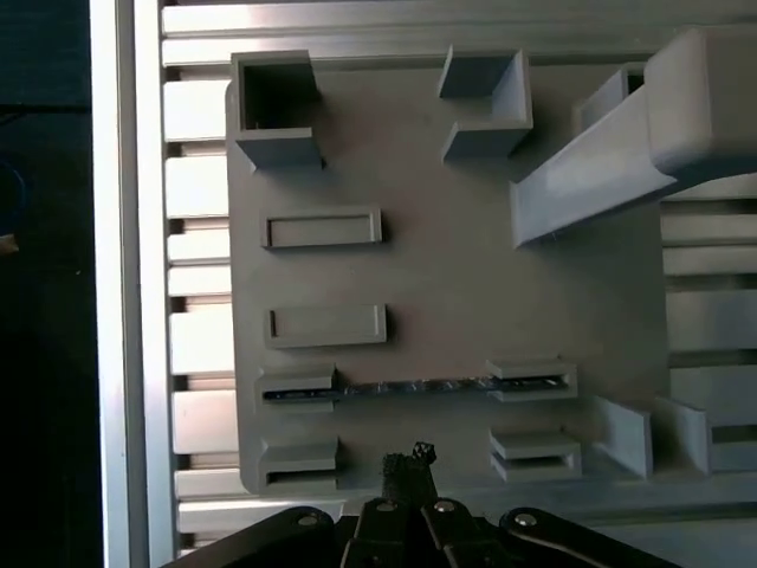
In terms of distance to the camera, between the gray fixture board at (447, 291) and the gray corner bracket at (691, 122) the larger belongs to the gray fixture board.
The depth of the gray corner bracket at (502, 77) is 214 mm.
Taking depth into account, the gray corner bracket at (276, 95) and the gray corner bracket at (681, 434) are 241 mm apart.
